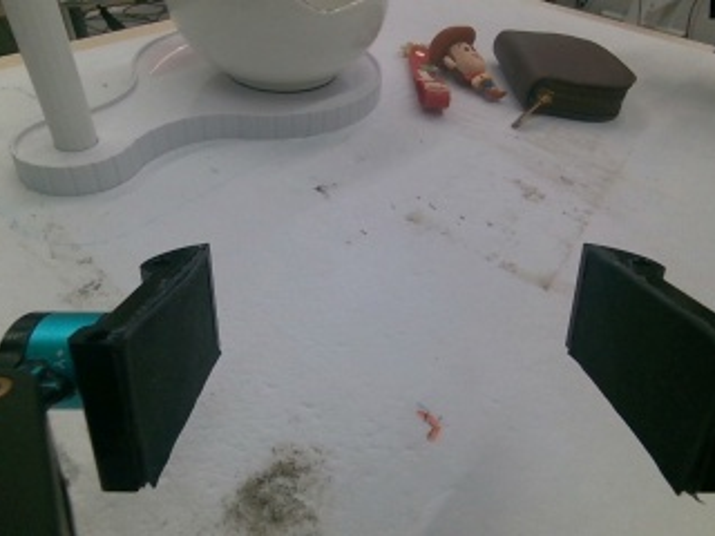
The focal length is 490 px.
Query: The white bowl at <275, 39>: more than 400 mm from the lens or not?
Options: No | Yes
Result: No
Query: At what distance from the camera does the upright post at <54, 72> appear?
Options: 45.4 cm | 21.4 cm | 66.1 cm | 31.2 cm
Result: 21.4 cm
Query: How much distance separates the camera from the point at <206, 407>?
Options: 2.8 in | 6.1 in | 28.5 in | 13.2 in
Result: 6.1 in
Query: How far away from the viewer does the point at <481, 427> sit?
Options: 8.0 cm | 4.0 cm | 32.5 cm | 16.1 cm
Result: 16.1 cm
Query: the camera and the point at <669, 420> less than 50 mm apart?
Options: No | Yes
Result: No
